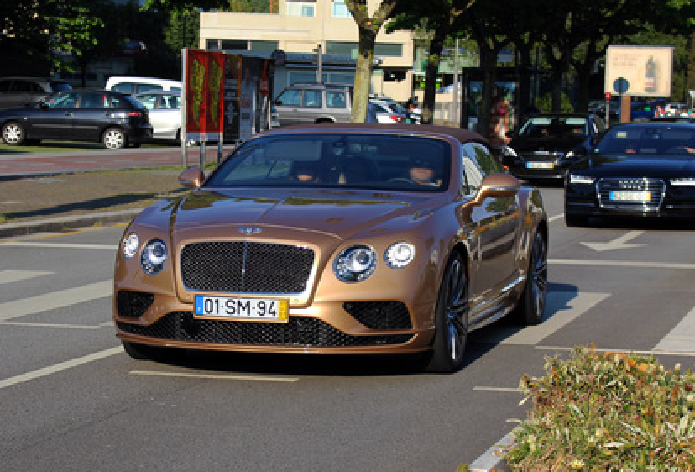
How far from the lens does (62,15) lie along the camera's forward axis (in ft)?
163

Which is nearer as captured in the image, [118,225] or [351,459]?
[351,459]

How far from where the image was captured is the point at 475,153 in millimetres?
10258

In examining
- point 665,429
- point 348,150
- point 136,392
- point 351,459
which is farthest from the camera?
point 348,150

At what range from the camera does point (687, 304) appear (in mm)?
12257

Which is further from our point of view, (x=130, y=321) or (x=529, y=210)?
(x=529, y=210)

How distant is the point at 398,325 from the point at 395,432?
1.21m

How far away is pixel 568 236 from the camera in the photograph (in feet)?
63.5

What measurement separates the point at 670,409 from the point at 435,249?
3271 mm

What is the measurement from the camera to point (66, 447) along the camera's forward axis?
256 inches

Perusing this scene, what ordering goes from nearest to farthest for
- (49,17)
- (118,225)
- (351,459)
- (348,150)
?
1. (351,459)
2. (348,150)
3. (118,225)
4. (49,17)

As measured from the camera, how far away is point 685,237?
19.5m

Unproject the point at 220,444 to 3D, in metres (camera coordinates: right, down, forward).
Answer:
(-0.60, 0.98, 6.62)

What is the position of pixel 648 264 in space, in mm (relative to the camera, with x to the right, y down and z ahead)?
(3306, 316, 15717)

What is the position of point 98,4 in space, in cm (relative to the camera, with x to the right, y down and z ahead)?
(-930, -865, 5272)

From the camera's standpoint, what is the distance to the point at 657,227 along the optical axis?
21238mm

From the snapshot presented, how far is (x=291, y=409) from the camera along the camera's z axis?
7477mm

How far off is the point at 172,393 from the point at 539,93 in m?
44.0

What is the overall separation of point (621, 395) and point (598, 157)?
645 inches

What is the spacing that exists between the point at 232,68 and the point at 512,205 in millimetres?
16071

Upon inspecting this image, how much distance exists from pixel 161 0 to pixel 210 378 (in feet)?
93.4

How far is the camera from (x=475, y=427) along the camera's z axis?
7100mm

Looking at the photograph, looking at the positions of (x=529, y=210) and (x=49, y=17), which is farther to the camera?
(x=49, y=17)
